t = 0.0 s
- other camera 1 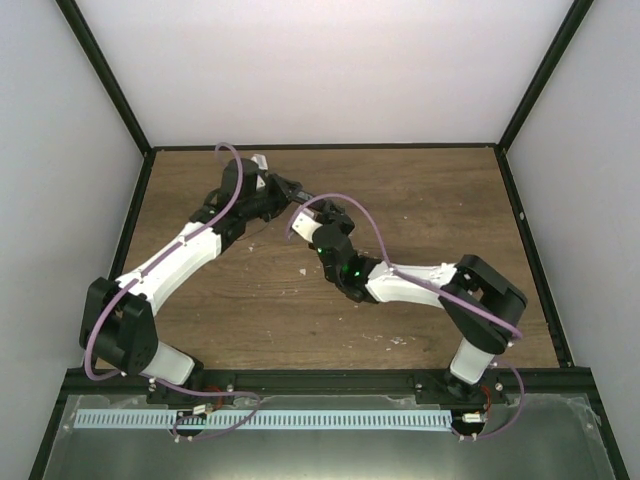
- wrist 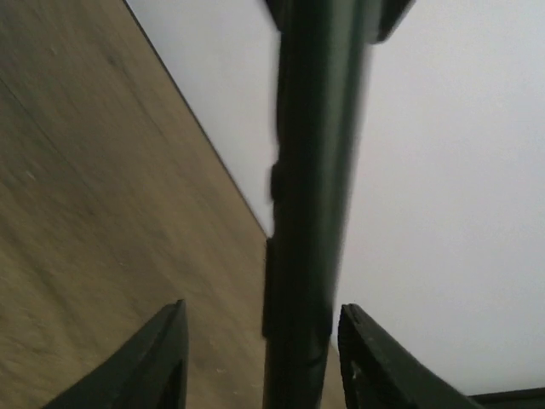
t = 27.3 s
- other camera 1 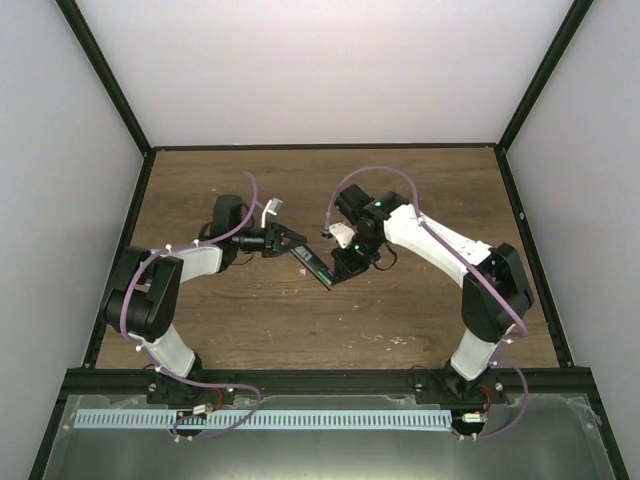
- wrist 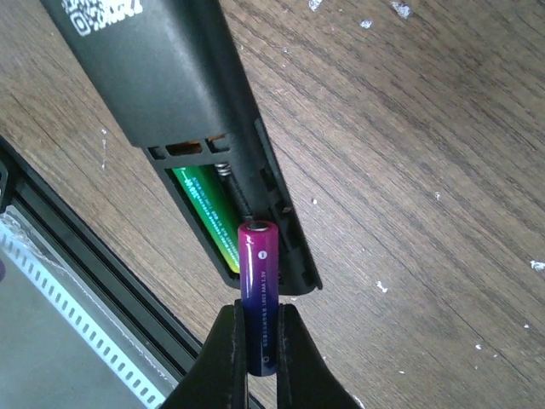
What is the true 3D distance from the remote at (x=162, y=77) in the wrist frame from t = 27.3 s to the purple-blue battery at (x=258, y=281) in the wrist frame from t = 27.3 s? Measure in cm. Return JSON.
{"value_cm": 5.1}

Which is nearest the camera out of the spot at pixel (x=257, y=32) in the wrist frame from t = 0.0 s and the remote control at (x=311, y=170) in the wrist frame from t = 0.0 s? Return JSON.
{"value": "remote control at (x=311, y=170) in the wrist frame from t = 0.0 s"}

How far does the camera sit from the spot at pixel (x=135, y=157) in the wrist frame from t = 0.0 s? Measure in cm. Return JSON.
{"value_cm": 34.0}

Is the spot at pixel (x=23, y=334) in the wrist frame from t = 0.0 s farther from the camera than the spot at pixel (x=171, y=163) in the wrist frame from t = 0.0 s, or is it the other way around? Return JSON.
{"value": "spot at pixel (x=171, y=163) in the wrist frame from t = 0.0 s"}

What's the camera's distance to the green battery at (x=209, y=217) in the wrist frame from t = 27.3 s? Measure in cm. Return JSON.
{"value_cm": 9.4}

